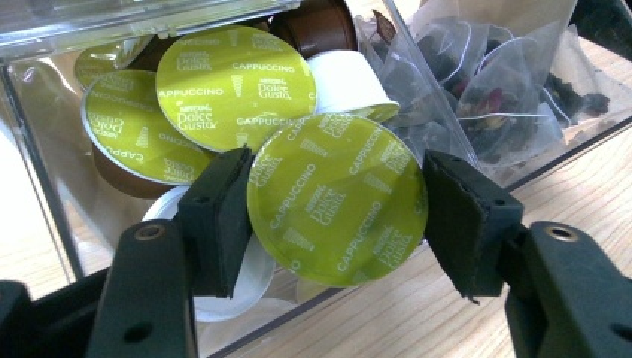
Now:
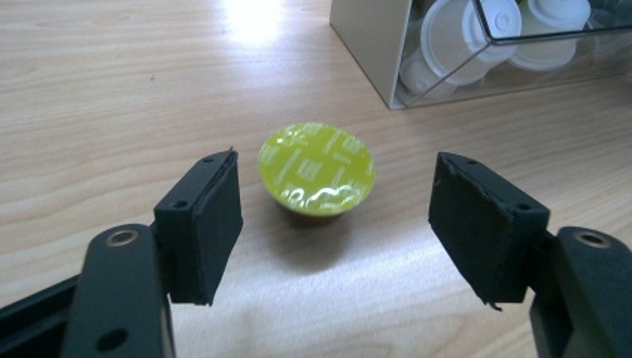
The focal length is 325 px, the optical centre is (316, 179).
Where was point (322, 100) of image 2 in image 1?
hidden
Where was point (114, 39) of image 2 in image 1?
out of view
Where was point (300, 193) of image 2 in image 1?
moved
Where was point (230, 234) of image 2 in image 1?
on the gripper
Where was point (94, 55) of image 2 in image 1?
out of view
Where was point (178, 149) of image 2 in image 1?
out of view
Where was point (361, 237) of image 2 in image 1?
out of view
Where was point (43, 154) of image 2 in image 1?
out of view
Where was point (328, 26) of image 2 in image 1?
hidden
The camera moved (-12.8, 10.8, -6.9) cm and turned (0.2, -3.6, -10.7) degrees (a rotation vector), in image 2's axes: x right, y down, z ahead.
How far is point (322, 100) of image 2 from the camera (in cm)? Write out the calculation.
Same point in image 1: hidden, so can't triangulate
Depth by eye: about 22.9 cm
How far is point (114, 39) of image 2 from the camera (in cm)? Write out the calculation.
Same point in image 1: out of view, so can't triangulate
Depth by eye: about 24.9 cm
